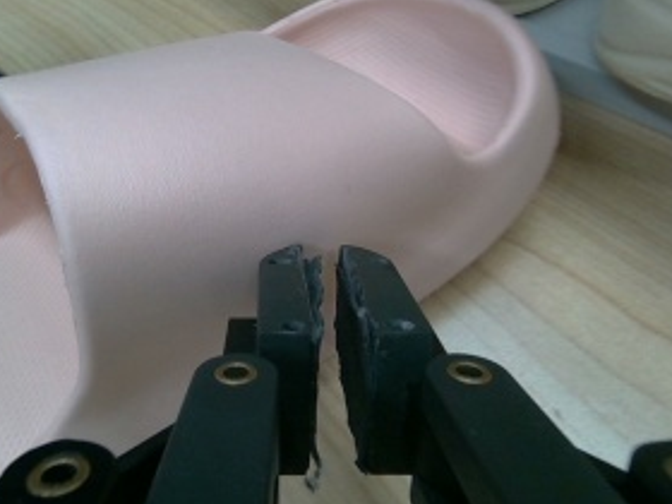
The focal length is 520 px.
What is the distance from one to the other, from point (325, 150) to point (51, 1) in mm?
241

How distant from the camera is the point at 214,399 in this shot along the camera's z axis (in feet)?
0.210

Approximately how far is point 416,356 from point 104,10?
257 millimetres

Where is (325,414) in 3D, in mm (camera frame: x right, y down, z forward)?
(-3, 42, 136)

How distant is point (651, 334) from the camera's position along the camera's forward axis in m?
0.137

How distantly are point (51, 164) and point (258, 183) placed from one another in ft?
0.130

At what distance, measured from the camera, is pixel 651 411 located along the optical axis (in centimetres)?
12.9

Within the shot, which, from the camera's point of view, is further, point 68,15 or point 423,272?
point 68,15

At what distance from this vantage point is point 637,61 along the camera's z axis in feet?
0.468

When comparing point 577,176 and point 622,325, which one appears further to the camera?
point 577,176

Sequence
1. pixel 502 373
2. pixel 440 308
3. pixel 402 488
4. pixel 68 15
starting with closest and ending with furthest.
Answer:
pixel 502 373
pixel 402 488
pixel 440 308
pixel 68 15

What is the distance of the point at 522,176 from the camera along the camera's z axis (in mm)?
149

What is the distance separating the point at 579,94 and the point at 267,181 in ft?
0.392

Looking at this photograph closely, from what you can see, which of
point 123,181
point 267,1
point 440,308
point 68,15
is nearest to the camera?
point 123,181

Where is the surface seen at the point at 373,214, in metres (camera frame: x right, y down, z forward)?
(0.007, -0.007, 0.102)

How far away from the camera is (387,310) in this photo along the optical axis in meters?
0.080

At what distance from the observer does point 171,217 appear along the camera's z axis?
100 mm

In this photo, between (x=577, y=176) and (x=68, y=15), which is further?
(x=68, y=15)

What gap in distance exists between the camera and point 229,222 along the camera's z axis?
9.2cm

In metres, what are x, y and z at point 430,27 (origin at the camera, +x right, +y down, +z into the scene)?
(0.027, -0.064, 0.155)

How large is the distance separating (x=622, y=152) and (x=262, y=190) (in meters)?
0.119

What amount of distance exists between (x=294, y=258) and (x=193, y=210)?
0.025 metres

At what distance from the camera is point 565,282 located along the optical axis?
0.147 meters
